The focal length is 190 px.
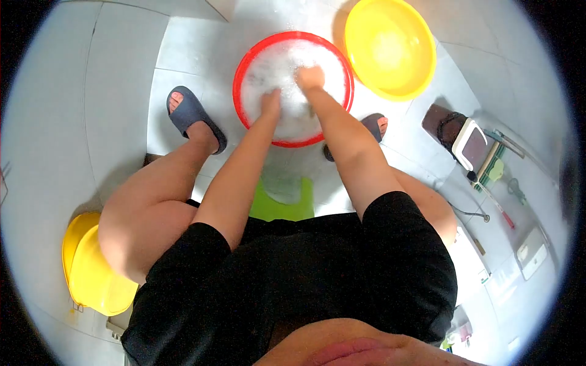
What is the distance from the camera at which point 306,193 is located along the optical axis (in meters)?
0.717

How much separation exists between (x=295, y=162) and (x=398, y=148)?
51.1 centimetres

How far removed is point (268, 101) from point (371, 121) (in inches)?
16.81

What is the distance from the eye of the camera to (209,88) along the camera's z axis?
536 mm

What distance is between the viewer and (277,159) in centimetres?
74.8

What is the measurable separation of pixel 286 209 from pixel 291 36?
0.537 meters

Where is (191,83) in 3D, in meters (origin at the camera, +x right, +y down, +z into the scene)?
(-0.315, -0.318, 0.508)

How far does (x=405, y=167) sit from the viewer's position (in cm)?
85.5

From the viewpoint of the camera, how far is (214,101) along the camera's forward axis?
568 millimetres

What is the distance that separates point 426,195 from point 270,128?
0.402 meters

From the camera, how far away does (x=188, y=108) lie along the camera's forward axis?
53.0 centimetres

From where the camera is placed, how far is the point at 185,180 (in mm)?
356

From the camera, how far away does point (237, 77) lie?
0.458 metres

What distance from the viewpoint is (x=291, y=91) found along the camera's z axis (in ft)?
1.689

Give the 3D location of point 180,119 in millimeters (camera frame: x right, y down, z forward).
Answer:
(-352, -199, 536)

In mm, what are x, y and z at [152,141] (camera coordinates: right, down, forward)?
(-526, -148, 593)
